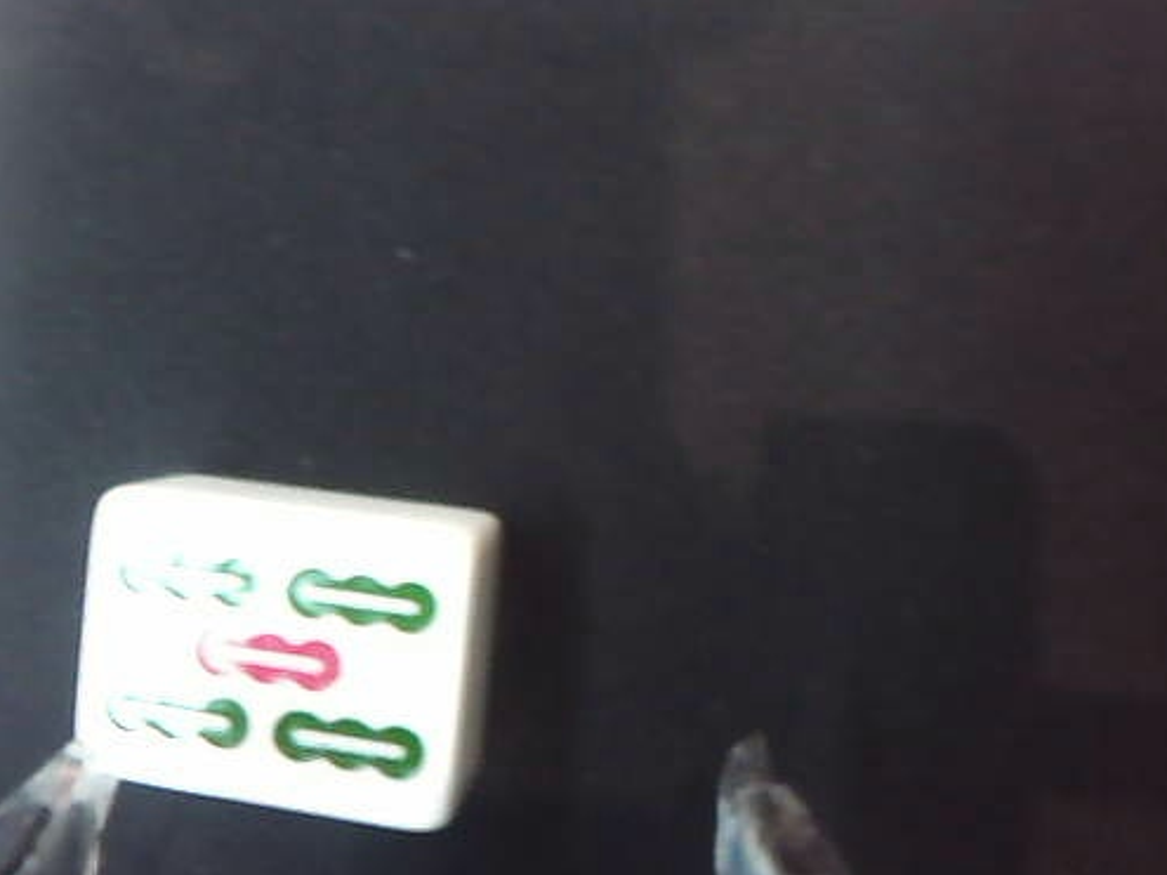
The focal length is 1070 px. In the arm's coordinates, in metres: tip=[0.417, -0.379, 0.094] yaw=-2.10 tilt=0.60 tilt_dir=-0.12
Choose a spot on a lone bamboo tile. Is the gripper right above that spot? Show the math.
Lone bamboo tile: pixel (293, 652)
Going straight down, the gripper lands at: (493, 711)
Offset right in the picture ≈ -0.021 m
Offset up in the picture ≈ 0.006 m
Picture right, in the arm's axes = (cos(yaw), sin(yaw)) = (cos(-2.10), sin(-2.10)) = (-0.505, -0.863)
Picture up, in the arm's axes = (-sin(yaw), cos(yaw)) = (0.863, -0.505)
Move = offset right · picture right + offset up · picture up = -0.021 · (-0.505, -0.863) + 0.006 · (0.863, -0.505) = (0.016, 0.015) m
New position = tip + move = (0.417, -0.379) + (0.016, 0.015) = (0.433, -0.364) m
Length of the move = √(0.016² + 0.015²) = 0.022 m
Lined up (within 0.02 m)? 0.022 ≥ 0.02, so no
